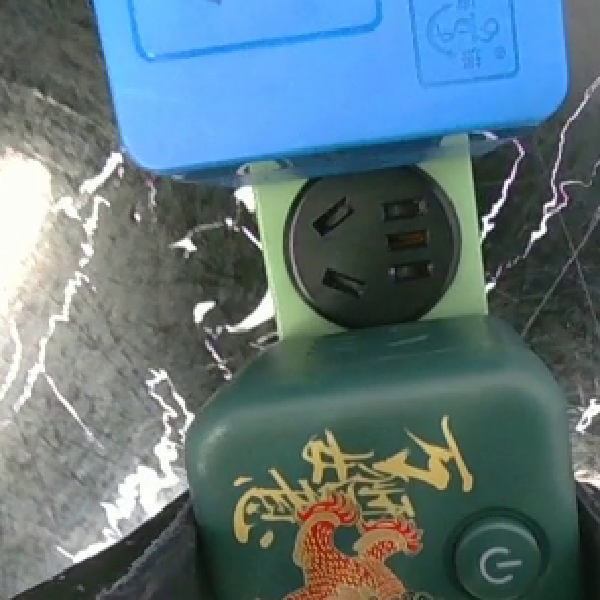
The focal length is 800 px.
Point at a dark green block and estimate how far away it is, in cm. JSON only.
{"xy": [428, 424], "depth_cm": 11.6}
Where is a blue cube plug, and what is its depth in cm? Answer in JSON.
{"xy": [302, 37], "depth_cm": 10.9}
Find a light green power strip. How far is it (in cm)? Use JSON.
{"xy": [450, 169], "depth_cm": 16.3}
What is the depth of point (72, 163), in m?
0.184
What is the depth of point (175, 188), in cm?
18.8
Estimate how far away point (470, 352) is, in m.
0.123
